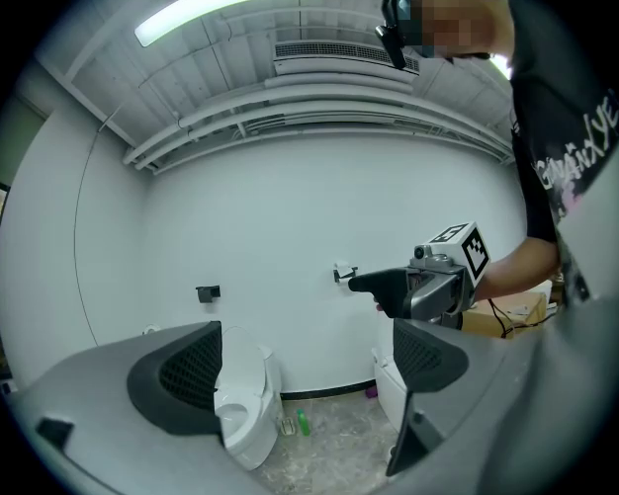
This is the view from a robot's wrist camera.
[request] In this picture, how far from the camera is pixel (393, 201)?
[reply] 1256 mm
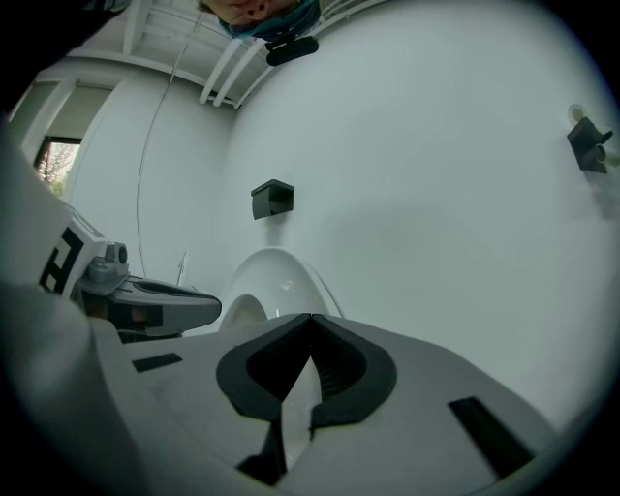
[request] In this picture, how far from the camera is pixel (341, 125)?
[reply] 448 mm
